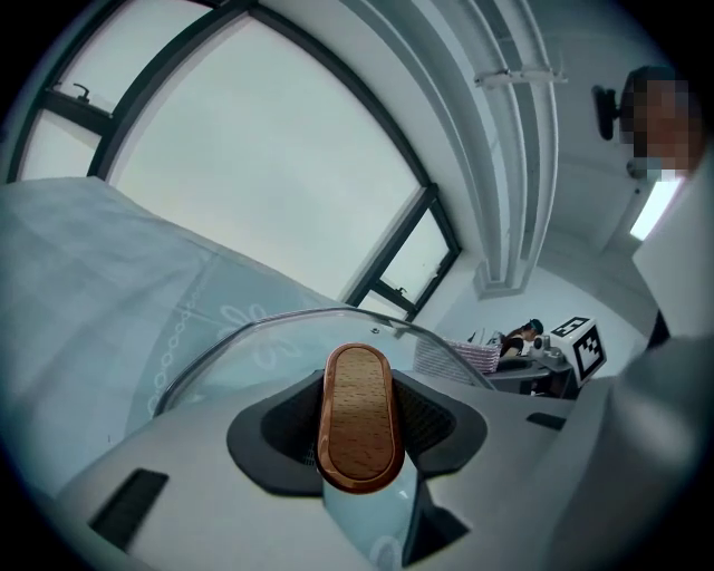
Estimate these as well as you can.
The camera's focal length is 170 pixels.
depth check: pixel (370, 189) vs pixel (231, 257), which is farther
Pixel (370, 189)
Compared to pixel (499, 175), how much farther from the lens is pixel (455, 232)?
0.664m
Let me know the depth of pixel (476, 220).
1.153m
